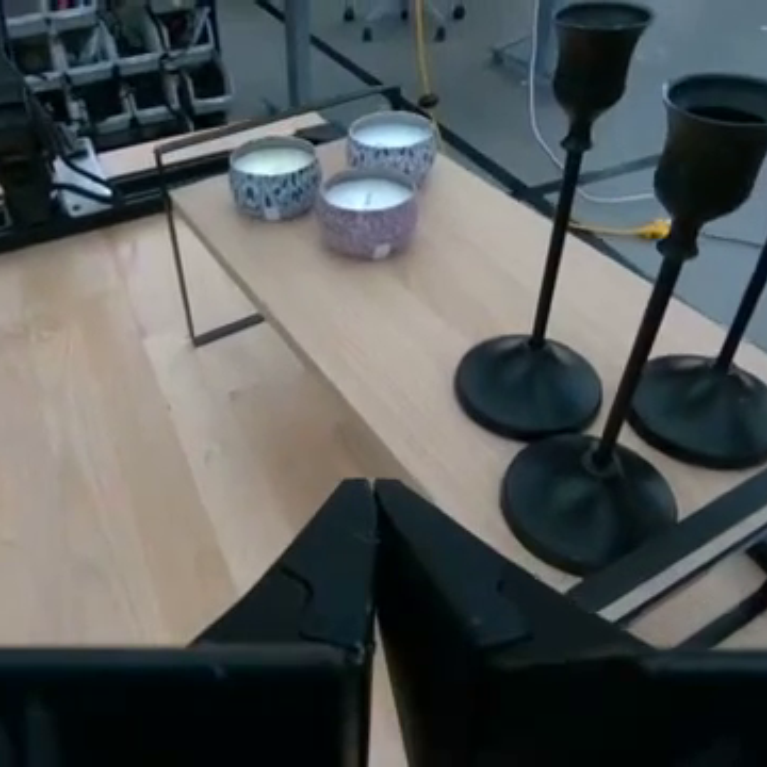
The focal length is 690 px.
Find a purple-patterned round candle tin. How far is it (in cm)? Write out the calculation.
Position in the image: (369, 205)
Edge pixels: (318, 214), (416, 214)
Size in pixels = 416 - 318 = 98 px
Physical size ≈ 5.9 cm
Distance = focal length * physical size / size in pixels = 690 * 5.9 / 98 = 41.5 cm
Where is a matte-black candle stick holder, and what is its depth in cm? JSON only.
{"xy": [586, 499], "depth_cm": 27.2}
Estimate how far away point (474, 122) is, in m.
2.79
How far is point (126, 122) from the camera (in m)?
2.27
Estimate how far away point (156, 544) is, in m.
0.47
